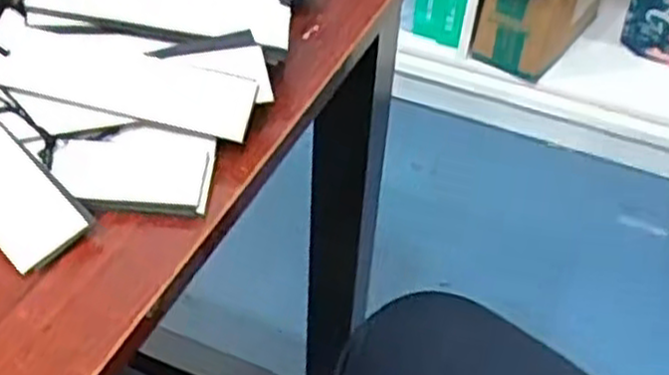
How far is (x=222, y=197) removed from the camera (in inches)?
13.74

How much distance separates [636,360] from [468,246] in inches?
19.66

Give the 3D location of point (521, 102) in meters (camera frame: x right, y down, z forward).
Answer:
(0.430, -0.195, 1.811)

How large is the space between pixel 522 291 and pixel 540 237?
0.15 m

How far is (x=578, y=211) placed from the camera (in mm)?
1724

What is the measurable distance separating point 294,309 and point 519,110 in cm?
85.5

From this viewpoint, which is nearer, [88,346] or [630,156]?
[88,346]

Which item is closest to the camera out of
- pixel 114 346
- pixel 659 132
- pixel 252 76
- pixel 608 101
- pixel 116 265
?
pixel 114 346

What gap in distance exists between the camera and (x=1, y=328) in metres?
0.29

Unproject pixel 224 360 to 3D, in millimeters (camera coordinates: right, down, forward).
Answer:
(-153, 241, 1089)

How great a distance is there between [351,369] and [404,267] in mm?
1313

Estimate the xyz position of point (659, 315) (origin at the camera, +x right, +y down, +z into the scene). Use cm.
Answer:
(75.3, 29.7, 182.8)

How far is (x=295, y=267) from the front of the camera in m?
1.19

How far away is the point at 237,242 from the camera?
1.19 metres

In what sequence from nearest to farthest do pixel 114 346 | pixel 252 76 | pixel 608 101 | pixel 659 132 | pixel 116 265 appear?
pixel 114 346
pixel 116 265
pixel 252 76
pixel 659 132
pixel 608 101

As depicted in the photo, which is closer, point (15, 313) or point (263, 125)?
point (15, 313)

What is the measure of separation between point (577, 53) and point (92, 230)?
1.79 m

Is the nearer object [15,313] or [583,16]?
[15,313]

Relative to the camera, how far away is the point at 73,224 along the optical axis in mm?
318

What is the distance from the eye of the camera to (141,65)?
36.9 cm

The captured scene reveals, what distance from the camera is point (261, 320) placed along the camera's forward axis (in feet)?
4.06

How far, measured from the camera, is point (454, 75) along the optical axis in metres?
1.84

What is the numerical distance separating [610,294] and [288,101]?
1600 millimetres
